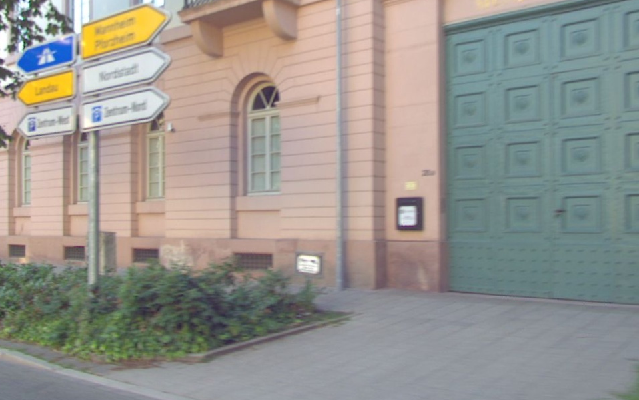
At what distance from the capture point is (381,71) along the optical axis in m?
12.3

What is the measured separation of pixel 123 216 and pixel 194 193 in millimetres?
3281

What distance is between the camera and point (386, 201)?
40.1 feet

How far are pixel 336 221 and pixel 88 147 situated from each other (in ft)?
30.4

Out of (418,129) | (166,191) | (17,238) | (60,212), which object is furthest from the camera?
(17,238)

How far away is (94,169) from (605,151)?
12398 millimetres

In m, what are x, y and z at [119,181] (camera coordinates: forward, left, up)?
(16.80, 5.19, 0.46)

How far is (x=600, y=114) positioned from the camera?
10.6 metres

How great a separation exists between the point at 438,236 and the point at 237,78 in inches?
208

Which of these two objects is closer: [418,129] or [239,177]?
[418,129]

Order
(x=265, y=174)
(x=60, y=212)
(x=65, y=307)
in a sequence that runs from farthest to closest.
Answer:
(x=60, y=212)
(x=265, y=174)
(x=65, y=307)

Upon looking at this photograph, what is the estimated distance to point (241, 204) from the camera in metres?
13.9

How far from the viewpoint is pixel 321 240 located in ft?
40.9

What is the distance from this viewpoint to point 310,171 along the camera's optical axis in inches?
498

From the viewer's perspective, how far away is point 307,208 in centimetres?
1268

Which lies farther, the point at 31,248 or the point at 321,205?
the point at 31,248

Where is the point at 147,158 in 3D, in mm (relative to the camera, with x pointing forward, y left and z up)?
(16855, 4465, 1053)

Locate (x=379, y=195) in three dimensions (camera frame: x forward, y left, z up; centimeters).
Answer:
(1205, -105, 8)

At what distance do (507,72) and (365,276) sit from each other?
158 inches

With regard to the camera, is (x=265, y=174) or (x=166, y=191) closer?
(x=265, y=174)

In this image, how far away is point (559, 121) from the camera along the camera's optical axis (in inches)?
430

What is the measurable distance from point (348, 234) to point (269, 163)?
2.61 meters

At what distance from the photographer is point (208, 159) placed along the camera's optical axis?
1423 cm
